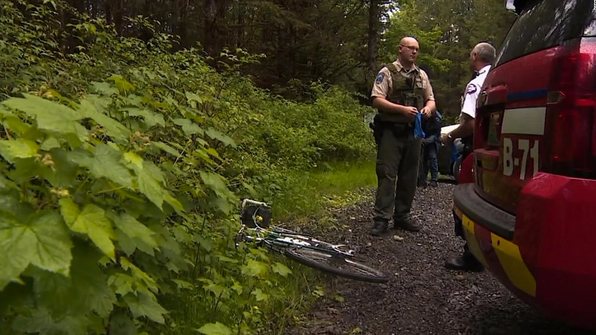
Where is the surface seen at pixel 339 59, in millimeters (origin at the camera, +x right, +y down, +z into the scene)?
(1415, -3704, 16609)

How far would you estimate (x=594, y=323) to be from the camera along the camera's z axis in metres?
1.83

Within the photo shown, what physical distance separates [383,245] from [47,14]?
5.60 meters

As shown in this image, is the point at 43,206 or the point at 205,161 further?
the point at 205,161

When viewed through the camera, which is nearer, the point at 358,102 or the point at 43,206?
the point at 43,206

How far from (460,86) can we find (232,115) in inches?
1418

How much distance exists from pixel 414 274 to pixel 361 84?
44.2 feet

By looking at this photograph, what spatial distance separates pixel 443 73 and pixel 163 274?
133 feet

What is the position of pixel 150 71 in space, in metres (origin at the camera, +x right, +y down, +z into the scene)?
(-1.27, -0.83, 4.21)

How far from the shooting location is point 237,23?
1514 cm

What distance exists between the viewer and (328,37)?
1620 centimetres

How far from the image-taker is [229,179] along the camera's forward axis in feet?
12.8

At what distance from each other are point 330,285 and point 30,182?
253 centimetres

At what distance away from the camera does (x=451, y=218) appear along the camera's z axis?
19.5ft

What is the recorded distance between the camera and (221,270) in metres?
3.07

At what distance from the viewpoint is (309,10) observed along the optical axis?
1608 cm

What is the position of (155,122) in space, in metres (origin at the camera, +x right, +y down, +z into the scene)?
(-0.67, -0.21, 2.29)

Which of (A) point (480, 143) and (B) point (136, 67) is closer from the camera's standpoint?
(A) point (480, 143)

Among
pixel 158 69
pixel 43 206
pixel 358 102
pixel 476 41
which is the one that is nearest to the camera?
pixel 43 206

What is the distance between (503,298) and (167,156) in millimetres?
2508

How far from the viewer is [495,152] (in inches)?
101

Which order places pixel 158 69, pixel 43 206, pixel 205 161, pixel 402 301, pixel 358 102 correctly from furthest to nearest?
pixel 358 102, pixel 158 69, pixel 402 301, pixel 205 161, pixel 43 206

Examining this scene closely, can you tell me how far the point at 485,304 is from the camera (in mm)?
3340
